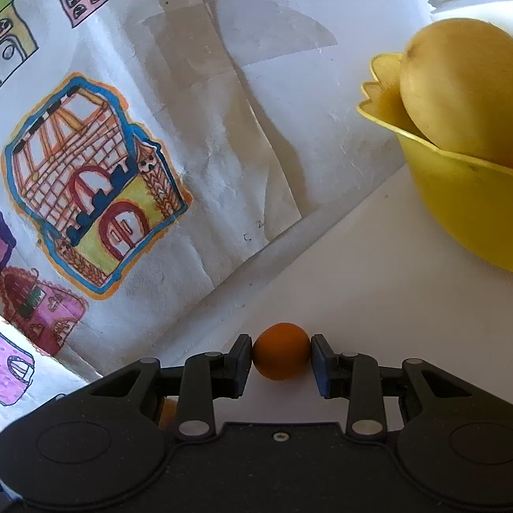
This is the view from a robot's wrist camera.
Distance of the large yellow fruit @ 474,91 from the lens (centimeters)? approximately 5.9 centimeters
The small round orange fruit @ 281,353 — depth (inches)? approximately 5.4 inches
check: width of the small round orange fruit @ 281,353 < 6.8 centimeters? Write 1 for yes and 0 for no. 1
